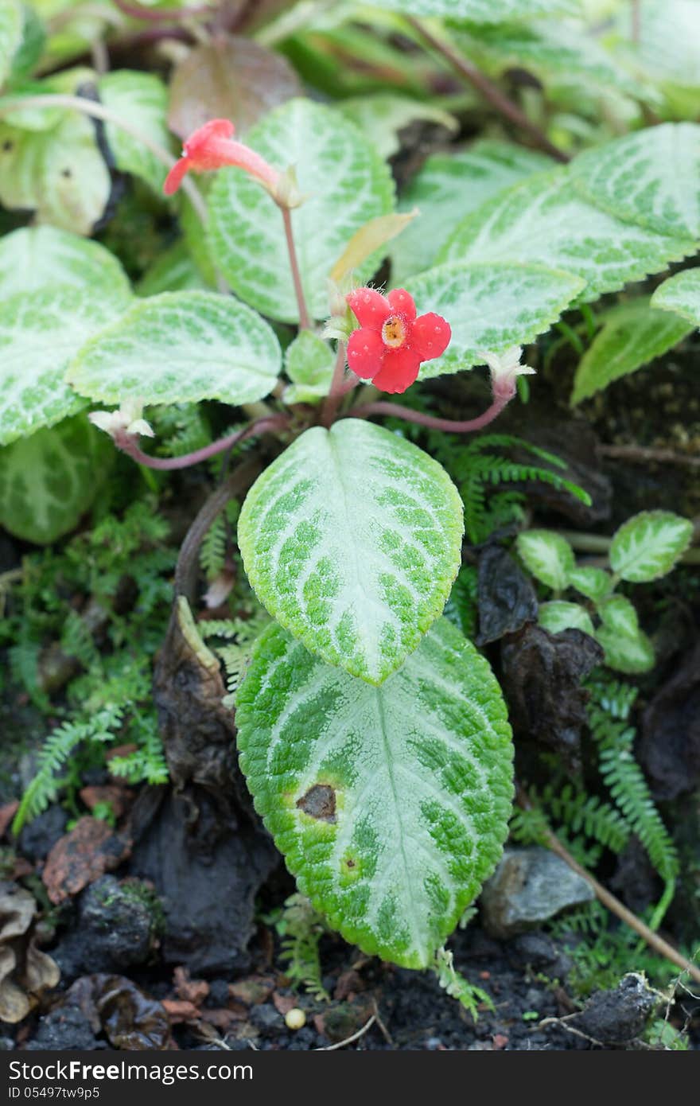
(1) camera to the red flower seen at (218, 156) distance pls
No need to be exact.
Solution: 36 centimeters
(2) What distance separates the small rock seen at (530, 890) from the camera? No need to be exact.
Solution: 37 centimeters
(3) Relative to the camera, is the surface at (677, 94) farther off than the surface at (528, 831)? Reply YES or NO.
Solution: YES
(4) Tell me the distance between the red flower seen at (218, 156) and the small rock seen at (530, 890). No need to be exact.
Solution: 21 centimeters
